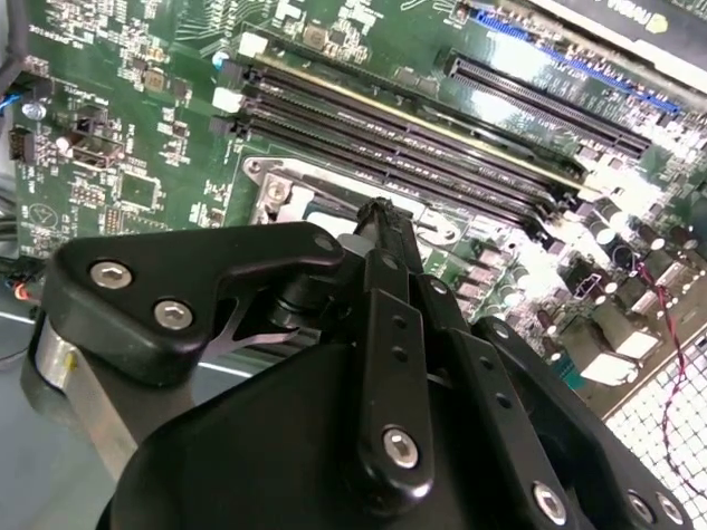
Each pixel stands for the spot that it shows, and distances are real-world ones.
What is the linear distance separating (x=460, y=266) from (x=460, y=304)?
21mm

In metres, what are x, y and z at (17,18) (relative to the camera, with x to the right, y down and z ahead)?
(-0.115, -0.084, 0.149)

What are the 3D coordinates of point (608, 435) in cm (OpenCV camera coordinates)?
(5.5, 3.7, 9.6)

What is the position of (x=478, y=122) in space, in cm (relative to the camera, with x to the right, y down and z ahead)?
(5.1, -5.8, 17.9)

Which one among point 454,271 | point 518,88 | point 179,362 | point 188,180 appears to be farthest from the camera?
point 454,271

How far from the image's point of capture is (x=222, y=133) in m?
0.162

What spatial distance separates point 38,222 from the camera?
20.4 centimetres

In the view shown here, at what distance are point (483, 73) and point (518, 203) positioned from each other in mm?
62

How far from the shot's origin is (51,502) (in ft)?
0.562

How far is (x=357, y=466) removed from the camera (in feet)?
0.202

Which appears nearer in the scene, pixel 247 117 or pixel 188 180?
pixel 247 117

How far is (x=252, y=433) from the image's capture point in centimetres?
6.5

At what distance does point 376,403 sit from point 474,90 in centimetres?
14.2

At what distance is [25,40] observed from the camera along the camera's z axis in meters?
0.152

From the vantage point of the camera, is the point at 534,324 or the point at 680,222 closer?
the point at 680,222

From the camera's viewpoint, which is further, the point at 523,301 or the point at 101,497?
the point at 523,301

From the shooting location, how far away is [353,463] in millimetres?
63

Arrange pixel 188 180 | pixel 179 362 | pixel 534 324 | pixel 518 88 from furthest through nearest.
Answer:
pixel 534 324 → pixel 188 180 → pixel 518 88 → pixel 179 362

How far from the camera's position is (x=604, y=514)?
8.0 cm

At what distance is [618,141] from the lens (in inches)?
6.91

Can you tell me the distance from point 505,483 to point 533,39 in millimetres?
157

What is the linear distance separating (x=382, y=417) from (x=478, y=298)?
0.578ft

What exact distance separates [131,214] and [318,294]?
0.437 ft
